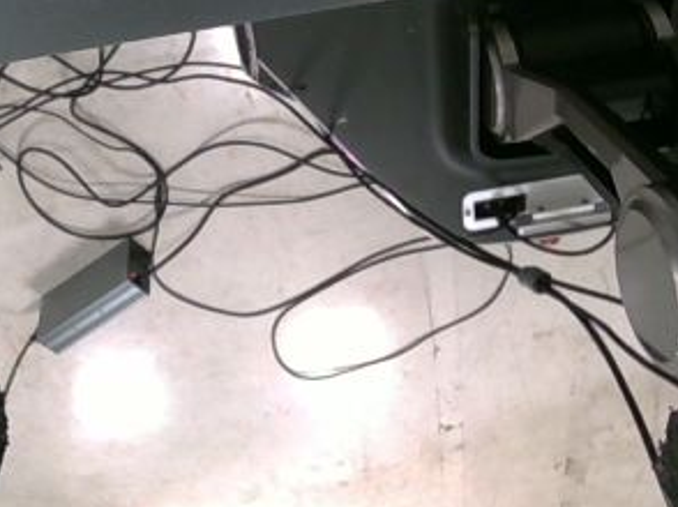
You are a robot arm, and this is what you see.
From the viewpoint of this photo, the point at 116,409 is 1.70 m away.
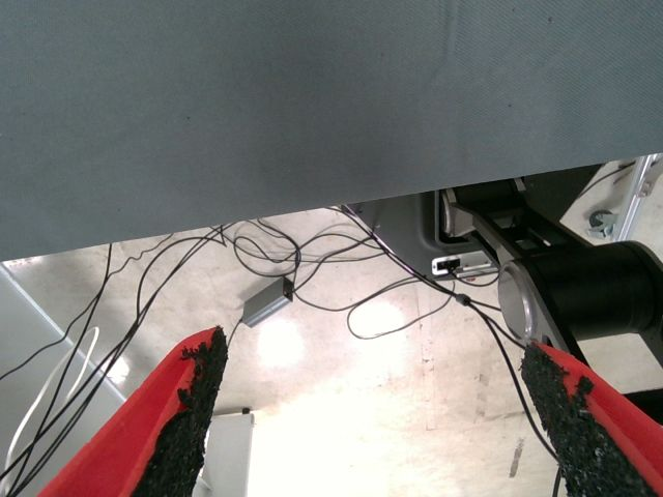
From the viewpoint of this photo, the point at 202,215 is 0.23 m away.
